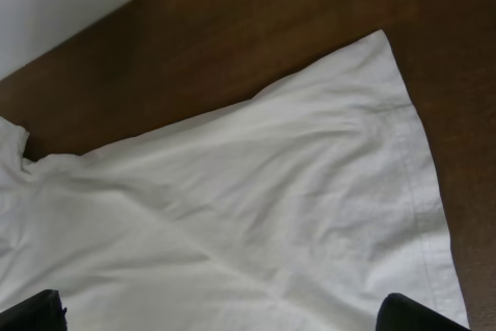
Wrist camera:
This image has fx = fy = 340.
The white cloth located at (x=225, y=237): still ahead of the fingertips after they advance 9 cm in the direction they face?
yes

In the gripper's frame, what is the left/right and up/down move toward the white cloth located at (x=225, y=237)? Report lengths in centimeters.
Aligning the claw with the white cloth located at (x=225, y=237) in the end effector's frame takes 0.3 cm to the right and 11.4 cm down.

